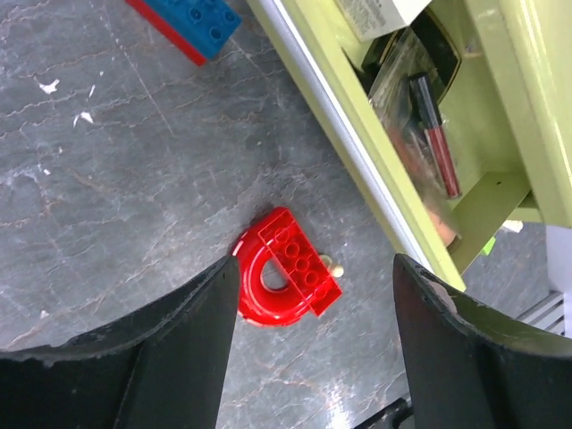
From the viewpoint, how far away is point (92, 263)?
267 millimetres

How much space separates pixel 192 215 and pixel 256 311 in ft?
0.307

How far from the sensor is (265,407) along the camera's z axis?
340 mm

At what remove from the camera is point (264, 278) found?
33.0cm

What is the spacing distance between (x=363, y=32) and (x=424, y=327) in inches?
8.62

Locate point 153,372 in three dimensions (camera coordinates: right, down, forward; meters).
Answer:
(-0.024, 0.029, 0.074)

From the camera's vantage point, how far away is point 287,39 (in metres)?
0.193

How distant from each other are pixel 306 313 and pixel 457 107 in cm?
22.1

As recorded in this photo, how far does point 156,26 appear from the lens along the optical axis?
27.3 centimetres

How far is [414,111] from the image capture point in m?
0.269

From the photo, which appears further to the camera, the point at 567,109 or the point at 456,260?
the point at 456,260

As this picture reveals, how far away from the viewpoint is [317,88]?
20.2 centimetres

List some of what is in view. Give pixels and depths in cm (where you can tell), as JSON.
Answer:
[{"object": "drawer", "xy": [355, 134], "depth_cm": 21.1}, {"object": "dark red gloss tube", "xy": [438, 134], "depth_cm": 27.2}, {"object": "white box", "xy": [377, 12]}, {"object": "blue brick", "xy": [195, 18], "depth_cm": 25.5}, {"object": "dark compact", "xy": [437, 55], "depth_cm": 27.6}]

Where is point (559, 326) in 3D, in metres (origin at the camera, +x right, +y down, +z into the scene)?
(0.465, 0.191, 0.614)

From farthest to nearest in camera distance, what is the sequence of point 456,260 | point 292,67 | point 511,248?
point 511,248, point 456,260, point 292,67

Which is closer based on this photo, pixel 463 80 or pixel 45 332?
pixel 45 332

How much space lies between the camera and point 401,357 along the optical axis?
0.423 metres

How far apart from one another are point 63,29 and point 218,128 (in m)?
0.112
